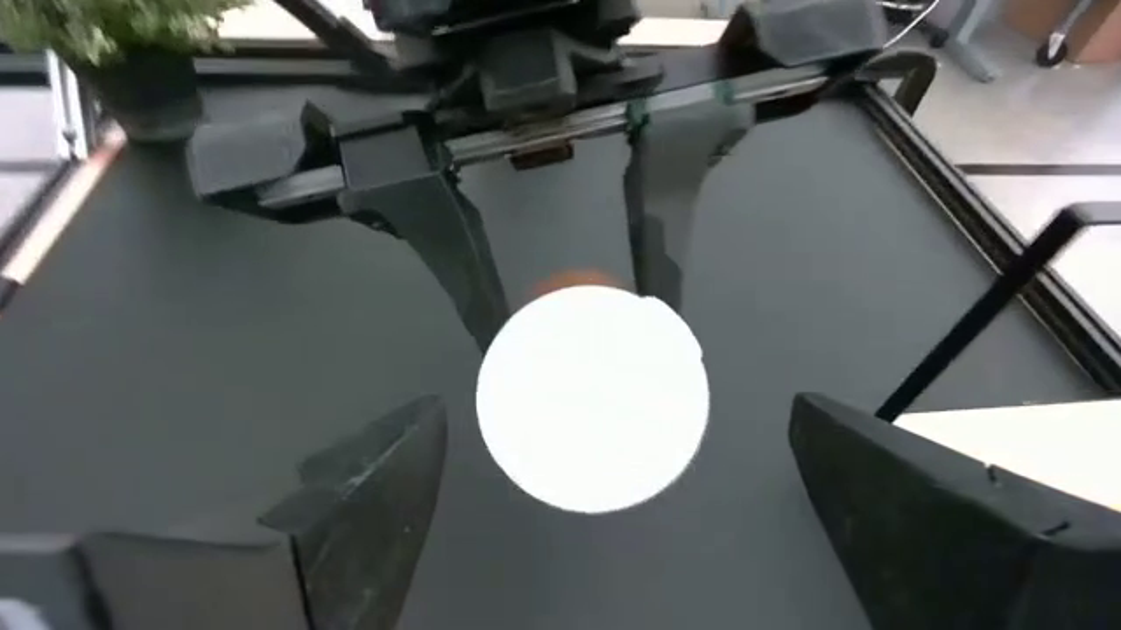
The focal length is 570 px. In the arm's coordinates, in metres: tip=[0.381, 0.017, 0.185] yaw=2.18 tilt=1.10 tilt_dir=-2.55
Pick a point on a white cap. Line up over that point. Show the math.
White cap: at (594, 401)
Going straight down, the gripper lands at: (618, 413)
Error right in the picture: about -0.006 m
Error up in the picture: about -0.001 m
Picture right, in the arm's axes = (cos(yaw), sin(yaw)) = (cos(2.18), sin(2.18)) = (-0.572, 0.820)
Picture up, in the arm's axes = (-sin(yaw), cos(yaw)) = (-0.820, -0.572)
Move = error right * picture right + error up * picture up = -0.006 * (-0.572, 0.820) + (-0.001) * (-0.820, -0.572) = (0.004, -0.004) m
Goal = tip + move = (0.381, 0.017) + (0.004, -0.004) = (0.385, 0.013) m
Distance to move = sqrt(0.004^2 + (-0.004)^2) = 0.006 m
Lined up before moving (within 0.02 m)? 0.006 < 0.02, so yes
